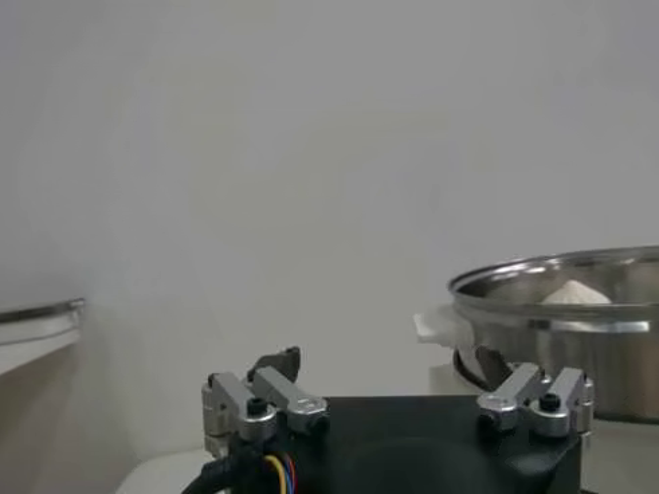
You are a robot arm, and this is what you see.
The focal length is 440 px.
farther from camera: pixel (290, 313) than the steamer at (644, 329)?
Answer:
Yes.
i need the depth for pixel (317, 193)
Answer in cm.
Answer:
63.7
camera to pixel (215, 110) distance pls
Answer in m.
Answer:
0.629
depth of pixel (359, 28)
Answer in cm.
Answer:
62.2
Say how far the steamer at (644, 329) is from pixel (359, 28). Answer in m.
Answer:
0.543
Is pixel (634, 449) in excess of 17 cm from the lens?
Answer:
Yes.
